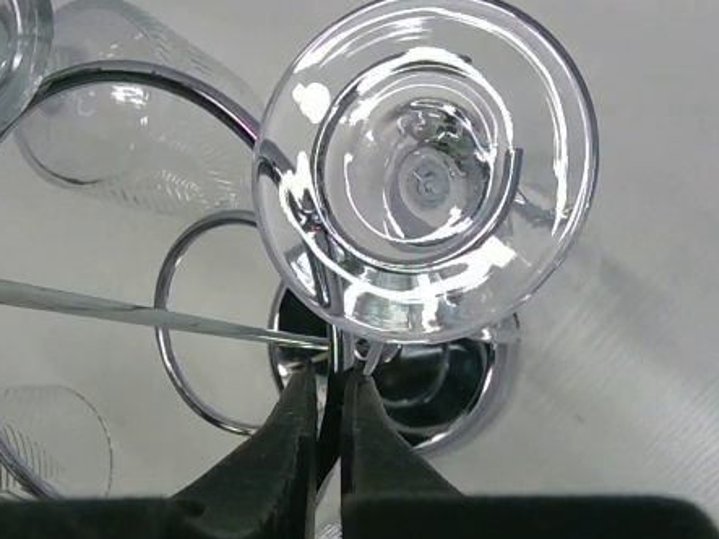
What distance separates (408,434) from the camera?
34.8 cm

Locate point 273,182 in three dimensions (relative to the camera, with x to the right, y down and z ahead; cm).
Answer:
(-1.8, -1.8, 13.3)

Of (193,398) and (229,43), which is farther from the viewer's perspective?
(229,43)

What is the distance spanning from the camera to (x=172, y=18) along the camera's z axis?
46.1 centimetres

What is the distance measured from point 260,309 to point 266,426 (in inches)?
11.95

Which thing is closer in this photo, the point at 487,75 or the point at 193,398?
the point at 487,75

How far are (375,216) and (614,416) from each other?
0.256 meters

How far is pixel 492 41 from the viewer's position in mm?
126

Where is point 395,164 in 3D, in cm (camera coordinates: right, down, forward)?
(0.7, -2.1, 13.1)

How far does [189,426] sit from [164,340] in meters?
0.059

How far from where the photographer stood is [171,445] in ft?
1.360

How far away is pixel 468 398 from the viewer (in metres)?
0.342

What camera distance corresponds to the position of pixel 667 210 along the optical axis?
338mm

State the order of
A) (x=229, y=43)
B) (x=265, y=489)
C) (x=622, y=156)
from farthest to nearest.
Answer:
(x=229, y=43), (x=622, y=156), (x=265, y=489)

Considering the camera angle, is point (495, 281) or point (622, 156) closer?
point (495, 281)

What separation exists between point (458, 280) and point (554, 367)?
0.241 meters

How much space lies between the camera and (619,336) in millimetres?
337

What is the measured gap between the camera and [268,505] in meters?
0.074

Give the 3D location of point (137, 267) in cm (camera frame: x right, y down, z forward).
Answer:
(-15.4, -0.1, 44.2)

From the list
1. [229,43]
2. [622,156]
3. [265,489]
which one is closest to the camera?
[265,489]

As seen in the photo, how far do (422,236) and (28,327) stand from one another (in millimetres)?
427

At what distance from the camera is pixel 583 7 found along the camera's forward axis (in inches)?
14.47
